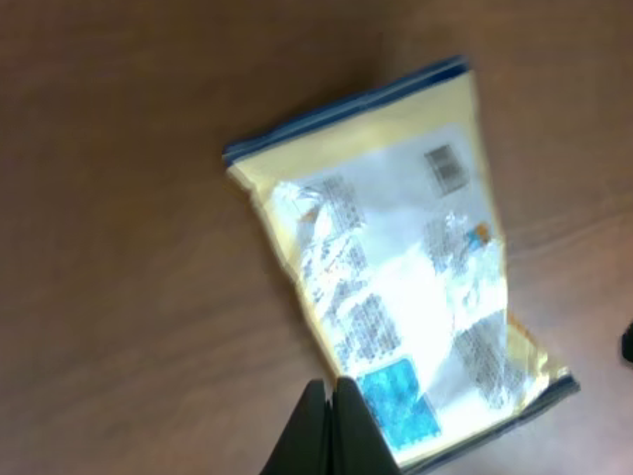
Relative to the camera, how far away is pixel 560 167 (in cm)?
34.8

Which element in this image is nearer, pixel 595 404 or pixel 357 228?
pixel 357 228

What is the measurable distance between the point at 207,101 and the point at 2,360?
155mm

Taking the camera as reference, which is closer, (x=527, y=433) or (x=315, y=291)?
(x=315, y=291)

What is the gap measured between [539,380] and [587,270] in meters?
0.144

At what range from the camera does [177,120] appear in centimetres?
23.4

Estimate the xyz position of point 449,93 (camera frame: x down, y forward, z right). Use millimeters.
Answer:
(-74, 232, 69)

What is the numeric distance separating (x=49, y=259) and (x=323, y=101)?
163 millimetres

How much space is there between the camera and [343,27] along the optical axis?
26.6cm

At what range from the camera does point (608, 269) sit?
381 millimetres

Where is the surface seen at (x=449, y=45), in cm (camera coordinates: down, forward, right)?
(-12.7, 29.8, 8.8)

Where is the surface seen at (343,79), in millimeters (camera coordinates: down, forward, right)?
(-93, 268, 16)

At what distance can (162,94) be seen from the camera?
0.230m

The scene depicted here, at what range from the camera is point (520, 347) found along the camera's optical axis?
27.8 cm

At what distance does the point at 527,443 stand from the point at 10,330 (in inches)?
14.30

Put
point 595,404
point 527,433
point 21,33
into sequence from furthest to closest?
point 595,404 > point 527,433 > point 21,33

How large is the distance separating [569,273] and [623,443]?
193 mm

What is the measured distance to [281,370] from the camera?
266mm

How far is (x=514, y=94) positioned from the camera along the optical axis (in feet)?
1.061

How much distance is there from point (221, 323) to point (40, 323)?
0.277 ft

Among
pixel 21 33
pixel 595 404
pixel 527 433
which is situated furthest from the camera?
pixel 595 404

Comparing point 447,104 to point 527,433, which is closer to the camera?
point 447,104

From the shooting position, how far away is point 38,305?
21.5 cm
